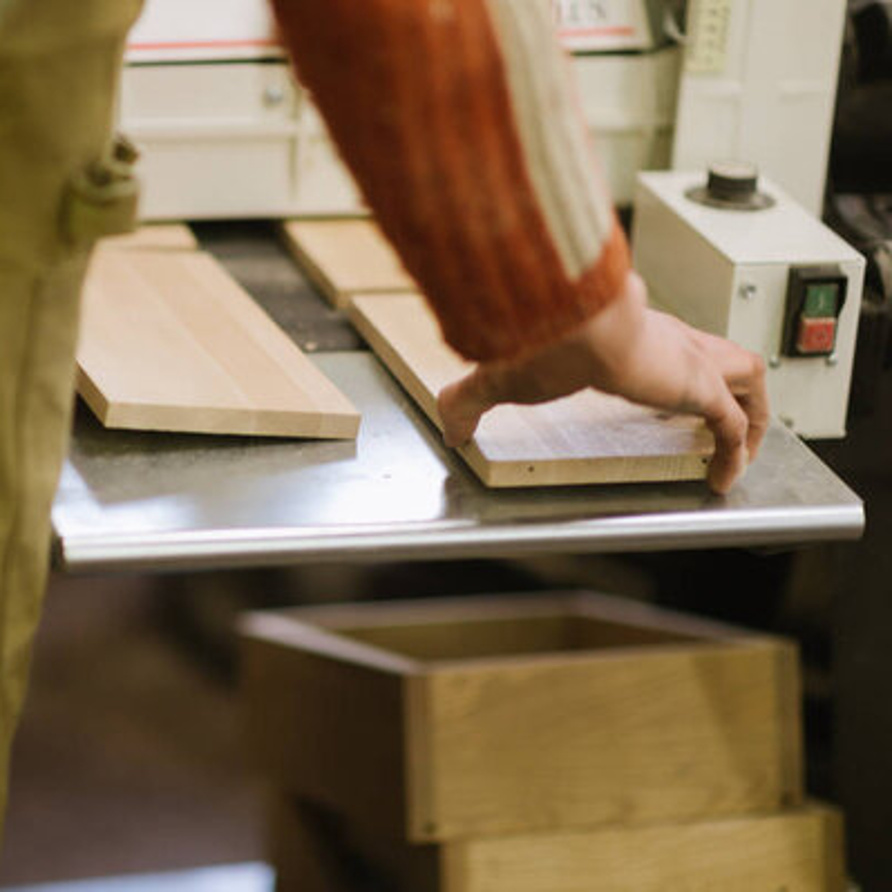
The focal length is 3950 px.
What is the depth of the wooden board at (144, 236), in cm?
225.6
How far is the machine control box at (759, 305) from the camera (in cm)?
210.2
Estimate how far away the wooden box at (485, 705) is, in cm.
224.4
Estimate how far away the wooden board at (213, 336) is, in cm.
206.1
